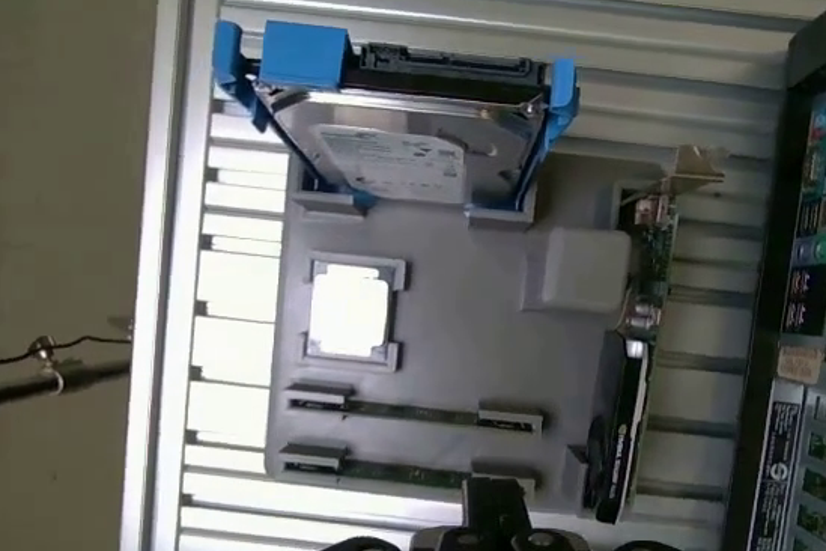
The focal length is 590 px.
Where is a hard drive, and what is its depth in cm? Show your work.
Pixel: (381, 121)
Opposite edges: (239, 101), (550, 144)
Size in the image = √((550 - 239)² + (144 - 101)²) = 314 px
Real size ≈ 11.3 cm
Distance = focal length × real size / size in the image = 590 × 11.3 / 314 = 21.2 cm
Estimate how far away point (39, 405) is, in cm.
123.9
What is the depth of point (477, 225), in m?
0.331
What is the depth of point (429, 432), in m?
0.352
